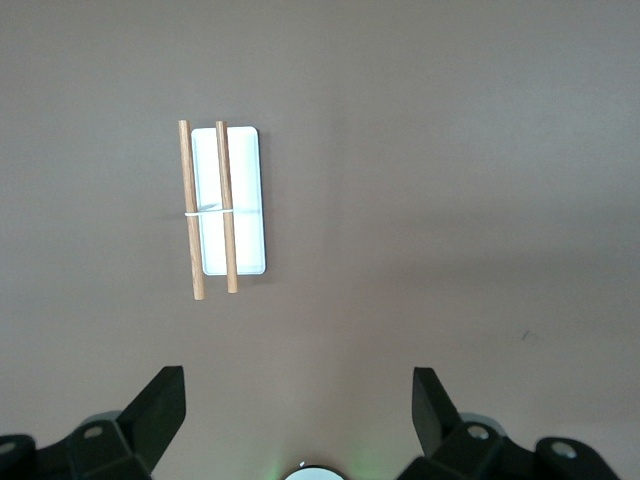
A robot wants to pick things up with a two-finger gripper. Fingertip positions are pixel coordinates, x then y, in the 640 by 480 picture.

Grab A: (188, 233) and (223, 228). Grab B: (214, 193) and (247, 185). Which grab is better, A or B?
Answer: B

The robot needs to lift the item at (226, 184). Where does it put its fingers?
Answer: [[217, 208], [242, 207]]

